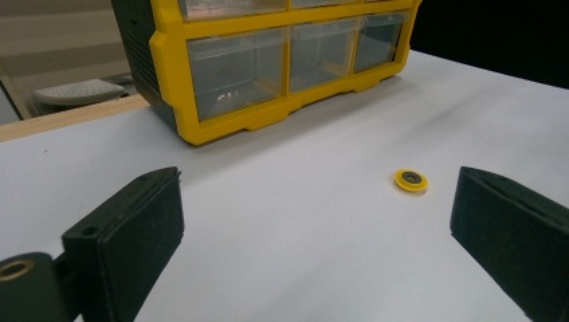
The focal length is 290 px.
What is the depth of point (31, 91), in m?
1.060
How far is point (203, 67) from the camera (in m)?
0.277
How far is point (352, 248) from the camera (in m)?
0.208
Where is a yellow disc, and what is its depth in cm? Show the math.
Location: (411, 181)
Opposite edges: (395, 180), (427, 180)
Apparent size = 427 - 395 = 32 px
Real size ≈ 2.9 cm
Distance from the camera = focal length * real size / apparent size = 290 * 2.9 / 32 = 26.3 cm
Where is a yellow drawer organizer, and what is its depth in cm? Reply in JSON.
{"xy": [235, 61], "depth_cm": 29.5}
